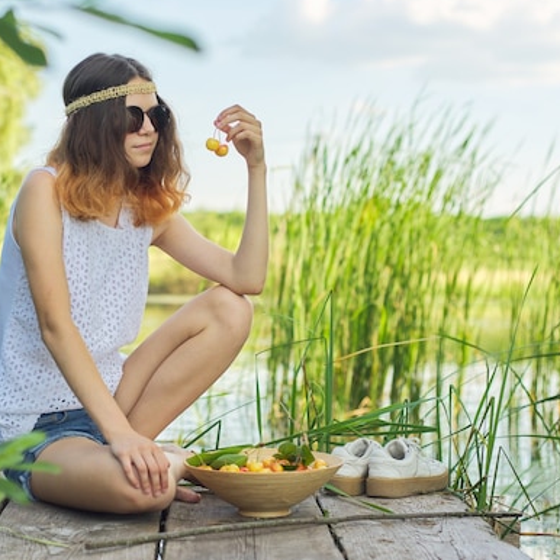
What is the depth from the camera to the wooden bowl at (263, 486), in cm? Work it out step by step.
Edges: (185, 467), (340, 467)
True size parallel to the image plane: about 29.9 cm
Size in the image = 340 - 185 = 155 px
Focal length: about 1050 px
Distance from the camera = focal length * true size / size in the image = 1050 * 29.9 / 155 = 202.5 cm
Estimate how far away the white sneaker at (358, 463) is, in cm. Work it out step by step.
Edges: (356, 438), (356, 496)
True size parallel to the image plane: about 12.7 cm
Size in the image = 496 - 438 = 58 px
Distance from the camera = focal length * true size / size in the image = 1050 * 12.7 / 58 = 229.9 cm
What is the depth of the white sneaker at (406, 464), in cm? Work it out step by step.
Edges: (367, 468), (448, 468)
True size parallel to the image plane: about 17.7 cm
Size in the image = 448 - 367 = 81 px
Distance from the camera = focal length * true size / size in the image = 1050 * 17.7 / 81 = 229.4 cm
